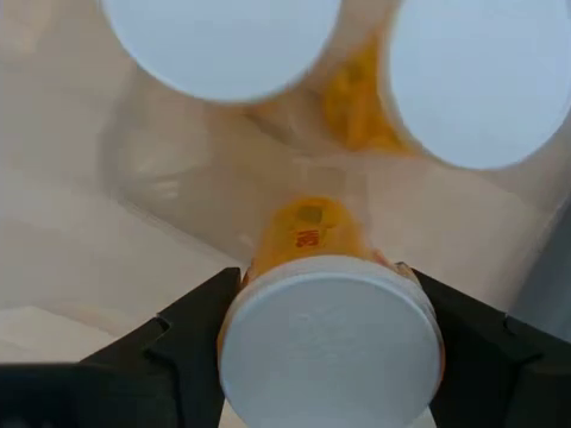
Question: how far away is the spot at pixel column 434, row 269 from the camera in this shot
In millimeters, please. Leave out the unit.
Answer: 166

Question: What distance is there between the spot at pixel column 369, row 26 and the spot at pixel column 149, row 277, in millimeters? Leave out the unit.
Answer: 128

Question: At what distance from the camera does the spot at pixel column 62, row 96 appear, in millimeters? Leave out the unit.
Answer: 138

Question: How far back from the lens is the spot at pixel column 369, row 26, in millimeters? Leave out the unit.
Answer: 145

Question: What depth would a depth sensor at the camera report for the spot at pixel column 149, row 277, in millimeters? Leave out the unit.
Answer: 152

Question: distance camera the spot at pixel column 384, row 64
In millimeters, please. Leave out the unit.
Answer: 79

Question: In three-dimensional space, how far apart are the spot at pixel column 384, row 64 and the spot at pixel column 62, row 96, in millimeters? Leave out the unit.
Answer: 117

